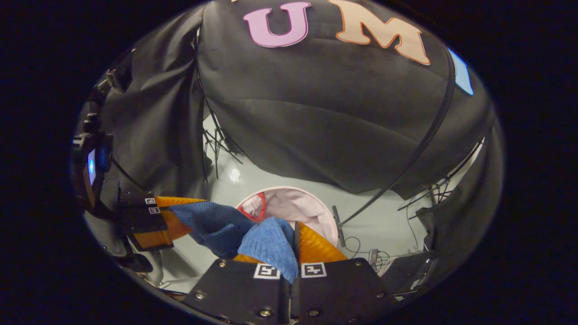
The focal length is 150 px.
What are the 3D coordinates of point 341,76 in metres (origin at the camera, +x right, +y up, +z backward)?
(0.174, 0.342, -0.378)

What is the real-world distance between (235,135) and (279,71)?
53.4 cm

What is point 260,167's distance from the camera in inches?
41.75

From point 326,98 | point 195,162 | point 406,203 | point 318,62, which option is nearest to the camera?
point 318,62

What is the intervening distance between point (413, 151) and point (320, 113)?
0.449 m

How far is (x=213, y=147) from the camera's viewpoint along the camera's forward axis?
948 mm

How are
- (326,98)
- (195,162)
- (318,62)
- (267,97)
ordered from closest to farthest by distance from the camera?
1. (318,62)
2. (326,98)
3. (267,97)
4. (195,162)

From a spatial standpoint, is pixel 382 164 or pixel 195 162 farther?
pixel 195 162

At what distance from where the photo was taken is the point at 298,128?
61.8 cm

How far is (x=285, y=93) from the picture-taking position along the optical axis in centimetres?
50.3

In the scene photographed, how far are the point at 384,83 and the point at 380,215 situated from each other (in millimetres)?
1030

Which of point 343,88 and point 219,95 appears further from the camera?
point 219,95

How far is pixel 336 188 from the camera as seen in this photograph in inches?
41.16

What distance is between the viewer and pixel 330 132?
0.574 m

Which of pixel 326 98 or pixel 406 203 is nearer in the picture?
pixel 326 98

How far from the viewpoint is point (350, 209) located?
955 millimetres

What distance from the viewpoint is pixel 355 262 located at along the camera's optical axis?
0.062m

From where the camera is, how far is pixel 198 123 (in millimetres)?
705

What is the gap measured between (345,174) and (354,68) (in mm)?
618

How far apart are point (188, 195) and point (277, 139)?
2.534 ft

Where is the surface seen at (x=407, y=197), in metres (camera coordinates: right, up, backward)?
(1.052, -0.323, -0.940)

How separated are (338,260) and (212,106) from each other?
3.003 feet

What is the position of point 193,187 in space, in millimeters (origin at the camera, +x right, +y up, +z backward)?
(-691, -171, -857)
